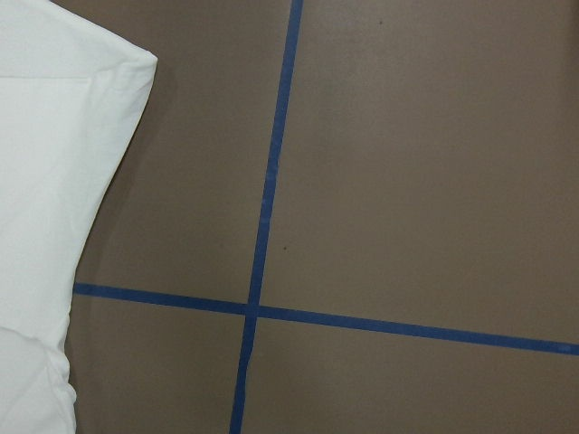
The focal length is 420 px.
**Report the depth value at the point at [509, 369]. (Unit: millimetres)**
The camera is 371 mm from the point at [509, 369].

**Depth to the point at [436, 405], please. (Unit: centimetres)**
Depth: 37 cm.

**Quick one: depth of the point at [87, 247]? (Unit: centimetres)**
That's 36 cm.

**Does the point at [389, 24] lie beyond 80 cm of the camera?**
no

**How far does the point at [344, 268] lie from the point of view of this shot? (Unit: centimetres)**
Roughly 37 cm.

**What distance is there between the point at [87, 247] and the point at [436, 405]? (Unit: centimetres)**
That's roughly 33 cm.

